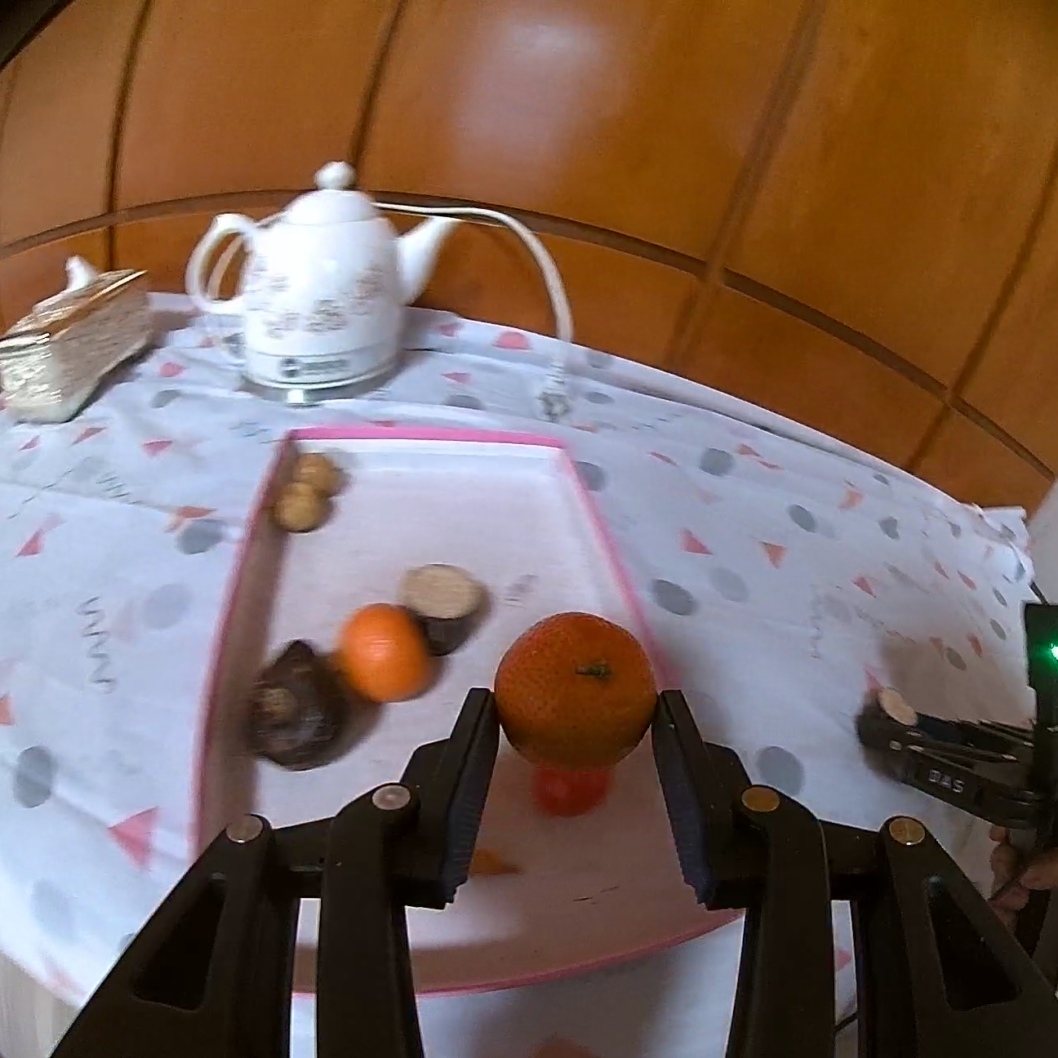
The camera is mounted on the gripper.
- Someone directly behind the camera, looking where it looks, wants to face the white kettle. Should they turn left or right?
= left
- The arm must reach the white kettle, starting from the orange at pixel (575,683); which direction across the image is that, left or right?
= left
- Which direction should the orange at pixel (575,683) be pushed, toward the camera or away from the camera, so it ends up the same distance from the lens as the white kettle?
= away from the camera
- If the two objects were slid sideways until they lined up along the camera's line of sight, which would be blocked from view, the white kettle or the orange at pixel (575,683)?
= the white kettle
